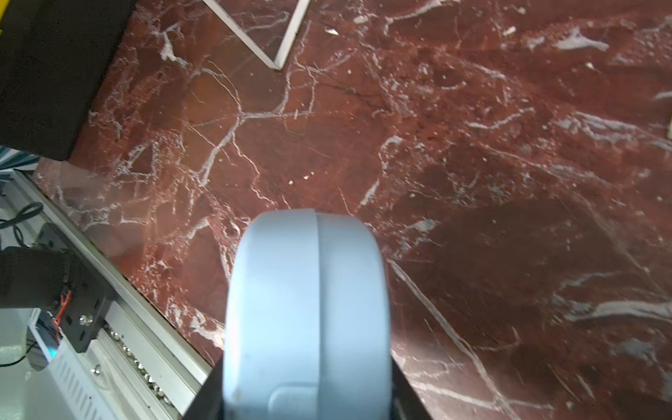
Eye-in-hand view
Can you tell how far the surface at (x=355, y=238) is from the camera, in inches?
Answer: approximately 3.4 in
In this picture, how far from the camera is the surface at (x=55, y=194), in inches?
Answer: approximately 17.3 in
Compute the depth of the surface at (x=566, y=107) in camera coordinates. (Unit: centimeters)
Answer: approximately 20.7 cm
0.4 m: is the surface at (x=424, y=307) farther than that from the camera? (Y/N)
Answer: N
